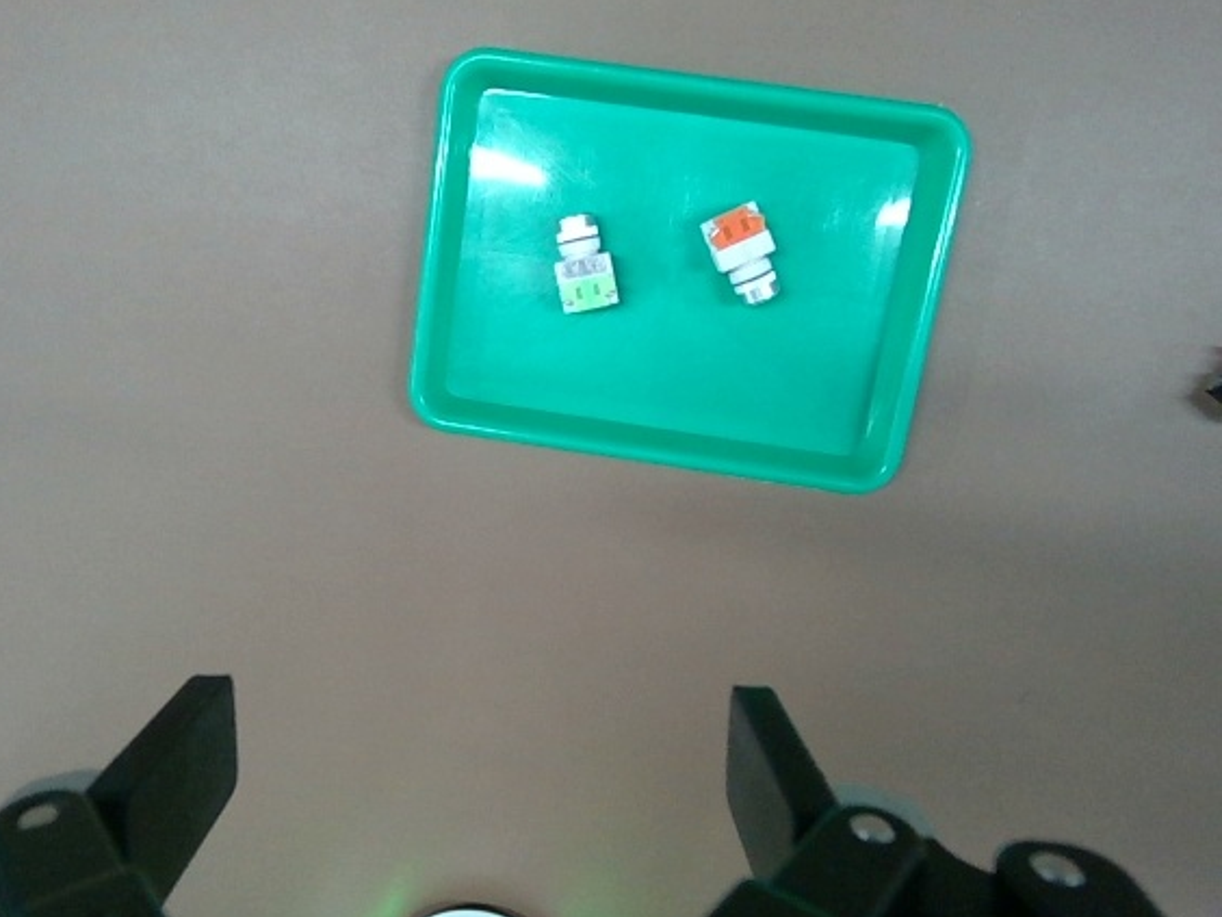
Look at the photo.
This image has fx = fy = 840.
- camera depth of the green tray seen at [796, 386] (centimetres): 58
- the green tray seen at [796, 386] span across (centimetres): 34
